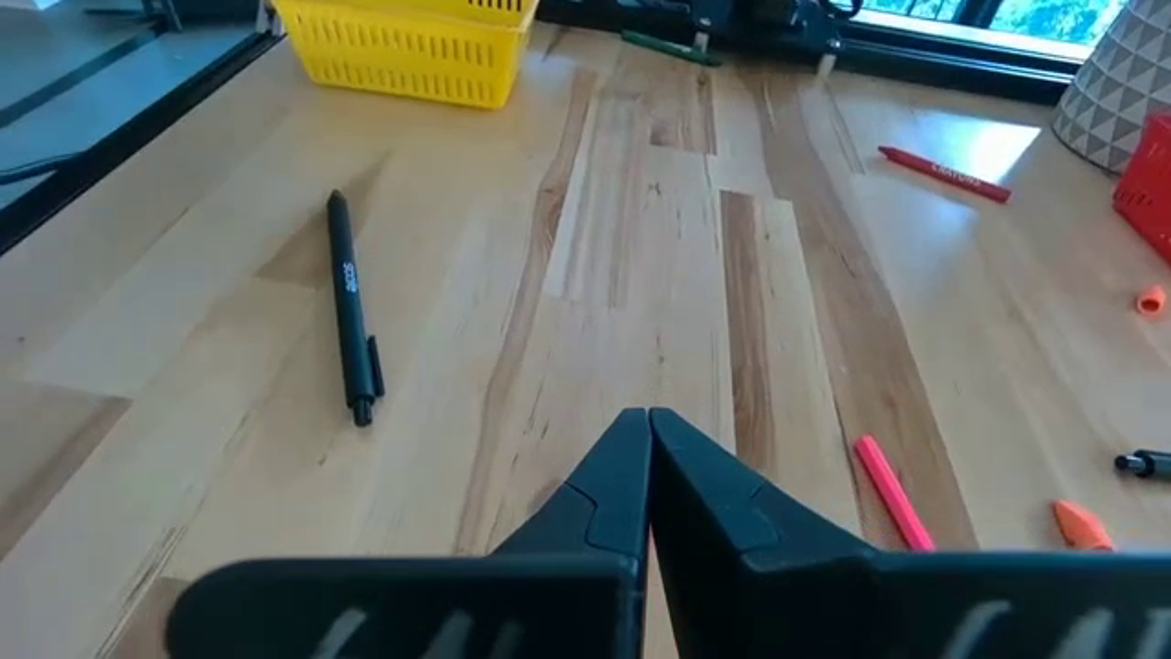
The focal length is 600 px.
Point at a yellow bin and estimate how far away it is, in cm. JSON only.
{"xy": [425, 48], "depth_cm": 35.2}
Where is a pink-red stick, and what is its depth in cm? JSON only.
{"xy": [917, 537], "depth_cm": 20.6}
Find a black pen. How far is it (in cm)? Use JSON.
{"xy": [359, 348], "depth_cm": 23.0}
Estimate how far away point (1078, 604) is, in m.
0.035
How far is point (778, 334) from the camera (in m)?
0.274
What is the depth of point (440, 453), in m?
0.211
